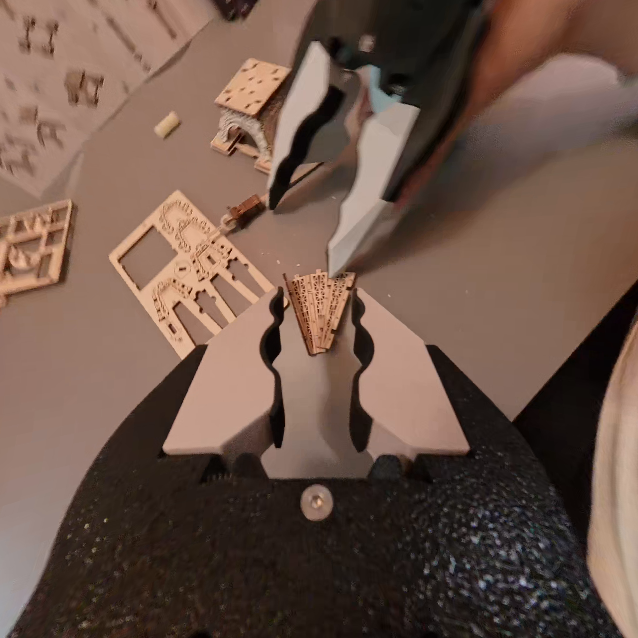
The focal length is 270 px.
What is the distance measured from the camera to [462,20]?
0.10 metres

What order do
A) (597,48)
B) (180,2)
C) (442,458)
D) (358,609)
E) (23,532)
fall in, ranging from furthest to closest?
(180,2) → (23,532) → (597,48) → (442,458) → (358,609)

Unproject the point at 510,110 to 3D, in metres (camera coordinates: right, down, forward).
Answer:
(0.143, -0.156, 0.200)

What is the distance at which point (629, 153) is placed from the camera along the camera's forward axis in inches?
6.84

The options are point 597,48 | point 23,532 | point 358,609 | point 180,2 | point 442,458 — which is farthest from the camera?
point 180,2

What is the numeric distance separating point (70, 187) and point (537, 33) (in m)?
0.40

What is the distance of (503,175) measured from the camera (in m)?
0.19

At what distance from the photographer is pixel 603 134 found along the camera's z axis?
18.1cm

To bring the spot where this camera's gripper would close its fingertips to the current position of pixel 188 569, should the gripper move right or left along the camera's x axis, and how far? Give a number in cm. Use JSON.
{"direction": "left", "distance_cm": 2.0}

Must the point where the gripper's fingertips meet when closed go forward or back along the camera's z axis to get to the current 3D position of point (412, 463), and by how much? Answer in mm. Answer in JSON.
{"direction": "back", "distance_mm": 89}

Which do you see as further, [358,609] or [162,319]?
[162,319]

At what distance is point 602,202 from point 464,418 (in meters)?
0.20

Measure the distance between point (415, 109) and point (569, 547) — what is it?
15.5 cm

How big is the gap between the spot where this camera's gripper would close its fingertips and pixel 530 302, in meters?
0.13

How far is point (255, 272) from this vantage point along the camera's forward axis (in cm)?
21.2

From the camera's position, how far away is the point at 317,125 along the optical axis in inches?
6.73

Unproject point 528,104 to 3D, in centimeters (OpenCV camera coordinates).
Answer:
(15.5, -15.9, 19.8)

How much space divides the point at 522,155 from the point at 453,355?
0.501ft

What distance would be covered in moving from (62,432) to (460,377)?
0.30 m

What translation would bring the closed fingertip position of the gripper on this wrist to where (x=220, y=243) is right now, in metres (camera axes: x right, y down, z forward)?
(-0.084, -0.050, 0.074)

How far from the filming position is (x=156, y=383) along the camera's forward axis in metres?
0.21

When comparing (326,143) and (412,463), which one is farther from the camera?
(326,143)

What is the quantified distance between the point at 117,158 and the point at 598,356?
1.507ft

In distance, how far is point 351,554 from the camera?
0.04 meters

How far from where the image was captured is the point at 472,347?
0.546ft

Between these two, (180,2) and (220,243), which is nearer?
(220,243)

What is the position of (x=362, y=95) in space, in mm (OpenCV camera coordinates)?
(29, -148, 177)
